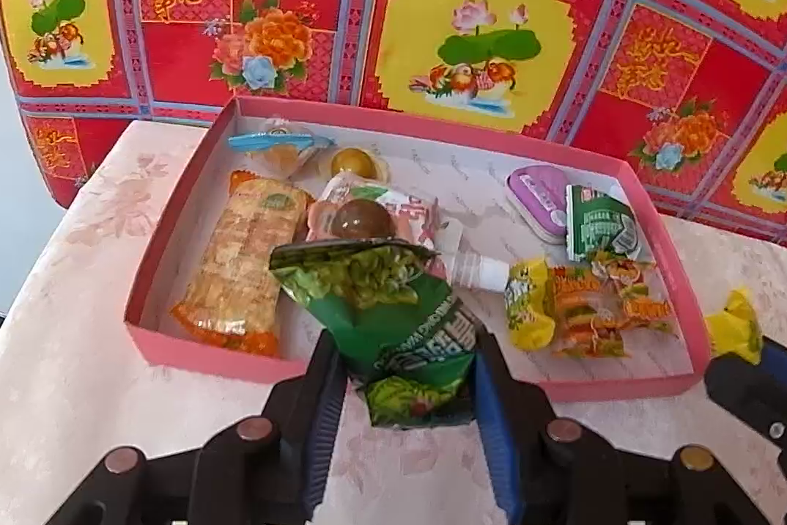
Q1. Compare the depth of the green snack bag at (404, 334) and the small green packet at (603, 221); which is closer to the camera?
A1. The green snack bag.

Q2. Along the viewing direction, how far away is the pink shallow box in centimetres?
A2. About 30.1 cm.

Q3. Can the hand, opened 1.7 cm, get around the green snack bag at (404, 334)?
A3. No.

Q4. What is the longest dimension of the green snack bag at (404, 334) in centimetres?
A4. About 5.6 cm.

